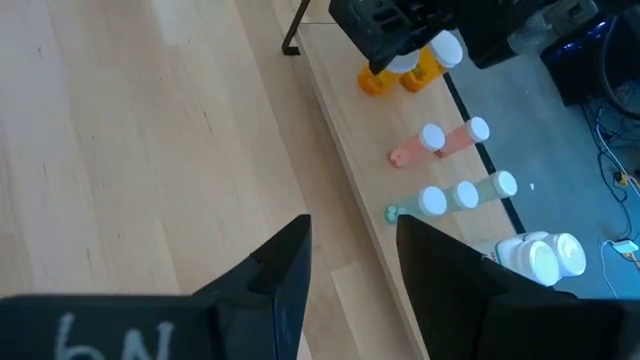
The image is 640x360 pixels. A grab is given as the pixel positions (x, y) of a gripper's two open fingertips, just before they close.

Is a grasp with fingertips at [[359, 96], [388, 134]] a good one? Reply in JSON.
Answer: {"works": false, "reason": "misses"}

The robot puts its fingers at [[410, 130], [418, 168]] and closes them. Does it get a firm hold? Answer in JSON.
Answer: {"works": true}

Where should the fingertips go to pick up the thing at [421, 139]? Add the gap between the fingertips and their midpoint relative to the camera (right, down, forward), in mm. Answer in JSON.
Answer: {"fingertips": [[401, 129], [426, 168]], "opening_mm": 48, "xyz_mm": [99, -32, 338]}

